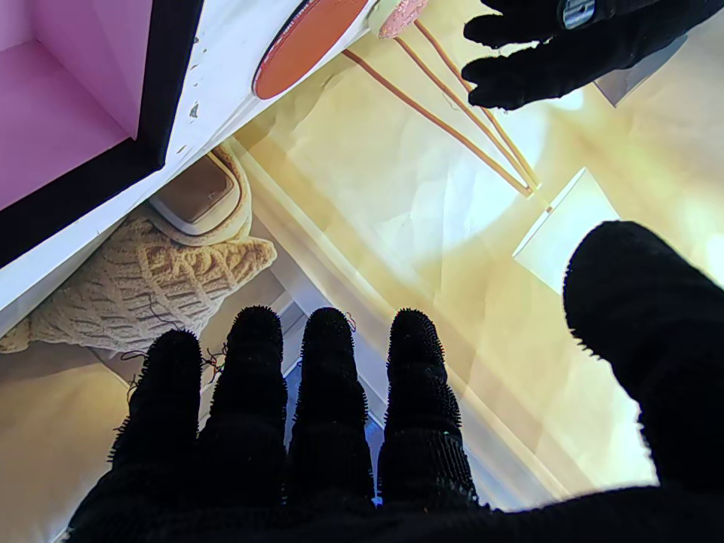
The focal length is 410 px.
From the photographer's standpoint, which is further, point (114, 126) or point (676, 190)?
point (676, 190)

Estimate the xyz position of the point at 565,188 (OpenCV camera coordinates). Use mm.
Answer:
(334, -137, 724)

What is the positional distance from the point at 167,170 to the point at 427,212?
36.5 cm

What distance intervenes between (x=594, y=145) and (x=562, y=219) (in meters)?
0.17

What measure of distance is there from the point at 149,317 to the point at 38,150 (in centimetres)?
36.7

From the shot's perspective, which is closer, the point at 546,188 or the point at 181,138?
the point at 181,138

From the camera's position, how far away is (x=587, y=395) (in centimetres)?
66.6

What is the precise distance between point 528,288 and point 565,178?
8.35 inches

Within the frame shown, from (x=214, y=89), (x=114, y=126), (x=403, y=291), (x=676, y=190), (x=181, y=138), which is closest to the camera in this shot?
(x=114, y=126)

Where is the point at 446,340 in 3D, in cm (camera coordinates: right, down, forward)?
(11.6, 9.6, 59.3)

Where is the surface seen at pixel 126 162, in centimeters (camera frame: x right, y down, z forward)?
(-9.9, -4.6, 16.2)

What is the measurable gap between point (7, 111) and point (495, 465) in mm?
634

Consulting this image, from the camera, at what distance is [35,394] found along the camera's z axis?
0.42 metres

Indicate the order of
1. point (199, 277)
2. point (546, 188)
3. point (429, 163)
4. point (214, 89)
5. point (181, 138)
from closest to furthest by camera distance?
point (214, 89), point (181, 138), point (199, 277), point (429, 163), point (546, 188)

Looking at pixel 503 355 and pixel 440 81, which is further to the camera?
pixel 440 81

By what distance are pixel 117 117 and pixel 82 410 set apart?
1.364 ft

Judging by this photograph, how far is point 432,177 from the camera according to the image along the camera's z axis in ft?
2.08

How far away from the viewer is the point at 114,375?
17.81 inches

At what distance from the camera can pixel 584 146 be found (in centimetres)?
76.1

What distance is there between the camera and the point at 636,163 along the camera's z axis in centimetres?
80.6

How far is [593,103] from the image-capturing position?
2.628 ft

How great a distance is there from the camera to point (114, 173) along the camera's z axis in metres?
0.16

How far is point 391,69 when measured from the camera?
64.7 cm
